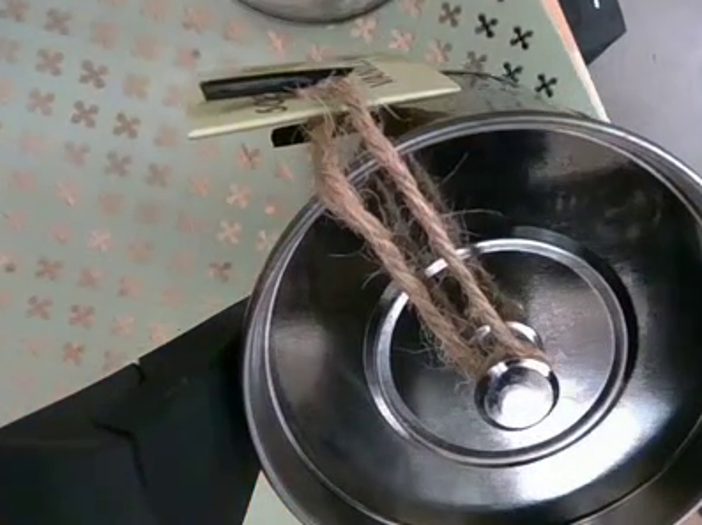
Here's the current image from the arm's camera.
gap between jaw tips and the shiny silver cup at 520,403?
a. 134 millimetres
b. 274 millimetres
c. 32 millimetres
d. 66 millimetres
c. 32 millimetres
